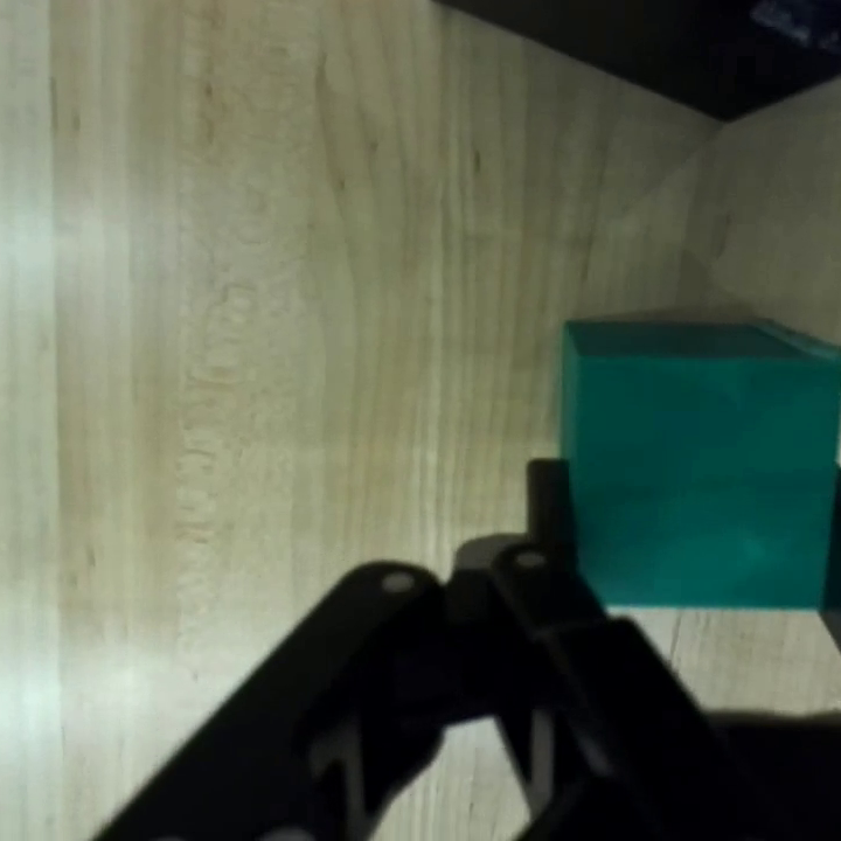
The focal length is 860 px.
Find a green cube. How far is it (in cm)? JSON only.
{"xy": [701, 478], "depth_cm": 14.4}
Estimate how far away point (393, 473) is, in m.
0.20
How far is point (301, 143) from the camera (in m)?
0.18
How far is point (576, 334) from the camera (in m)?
0.17
